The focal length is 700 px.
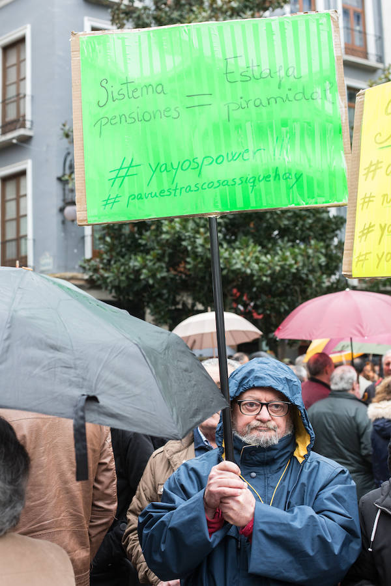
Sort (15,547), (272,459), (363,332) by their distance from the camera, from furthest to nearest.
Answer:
1. (363,332)
2. (272,459)
3. (15,547)

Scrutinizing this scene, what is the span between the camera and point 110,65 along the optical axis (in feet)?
9.02

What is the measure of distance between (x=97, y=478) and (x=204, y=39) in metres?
1.97

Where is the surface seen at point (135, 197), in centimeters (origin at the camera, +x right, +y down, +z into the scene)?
(-22, -36, 265)

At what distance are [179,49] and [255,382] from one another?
132cm

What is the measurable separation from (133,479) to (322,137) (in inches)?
82.8

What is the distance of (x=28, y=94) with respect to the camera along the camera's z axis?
1683 cm

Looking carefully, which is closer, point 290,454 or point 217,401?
point 217,401

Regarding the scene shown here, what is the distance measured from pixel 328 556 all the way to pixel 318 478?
0.28m

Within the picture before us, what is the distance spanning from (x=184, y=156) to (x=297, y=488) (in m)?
1.27

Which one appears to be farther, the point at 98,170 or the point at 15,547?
the point at 98,170

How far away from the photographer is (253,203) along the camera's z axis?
8.67 feet

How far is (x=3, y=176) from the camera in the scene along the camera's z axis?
691 inches

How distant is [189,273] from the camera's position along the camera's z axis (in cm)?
1341

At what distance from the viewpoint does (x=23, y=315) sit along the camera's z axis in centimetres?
181

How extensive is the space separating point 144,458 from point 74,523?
3.14 ft

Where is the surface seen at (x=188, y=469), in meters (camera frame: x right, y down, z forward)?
(-0.03, 0.65, 2.58)

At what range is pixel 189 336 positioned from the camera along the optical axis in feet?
27.6

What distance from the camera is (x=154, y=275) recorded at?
13.4 m

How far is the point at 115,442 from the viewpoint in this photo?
12.7 ft

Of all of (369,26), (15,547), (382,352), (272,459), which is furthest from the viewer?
(369,26)

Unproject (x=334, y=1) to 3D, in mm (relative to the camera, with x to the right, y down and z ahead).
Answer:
(3871, -8114, 19609)

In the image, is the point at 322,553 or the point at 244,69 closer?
the point at 322,553
